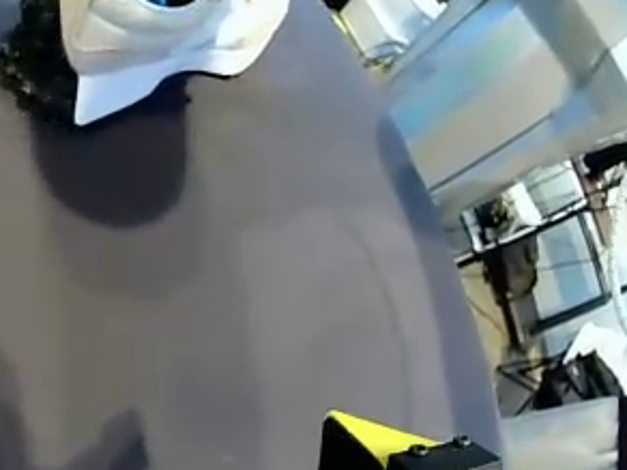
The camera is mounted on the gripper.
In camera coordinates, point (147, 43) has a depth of 22.5 cm.
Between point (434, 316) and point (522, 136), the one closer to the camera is point (434, 316).
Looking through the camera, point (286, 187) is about 35.3 cm away.
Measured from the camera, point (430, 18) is 216.5 cm away.
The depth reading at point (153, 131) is 29.0 cm.
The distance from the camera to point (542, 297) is 248.6 cm.
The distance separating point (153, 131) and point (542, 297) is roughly 270.5 cm.
